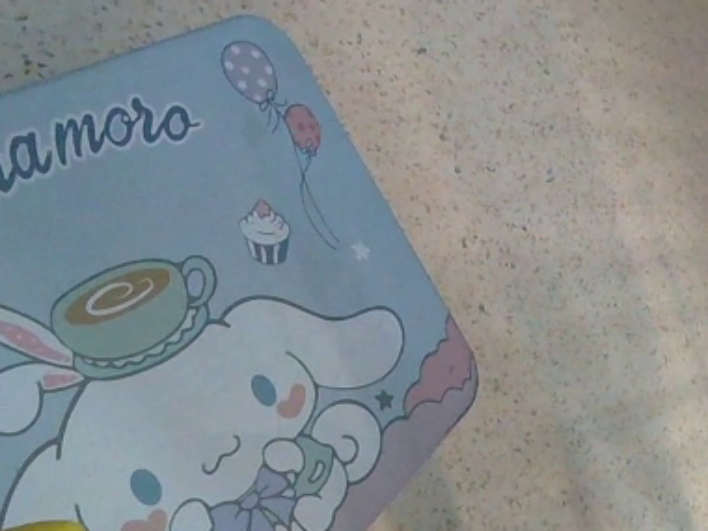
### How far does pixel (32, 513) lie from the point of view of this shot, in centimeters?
14.1

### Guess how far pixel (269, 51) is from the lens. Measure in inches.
7.9

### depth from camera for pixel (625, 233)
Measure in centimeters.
43.2

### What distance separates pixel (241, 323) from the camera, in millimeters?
177

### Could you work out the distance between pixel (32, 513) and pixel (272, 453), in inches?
2.1

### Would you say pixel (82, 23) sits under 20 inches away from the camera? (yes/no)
Yes

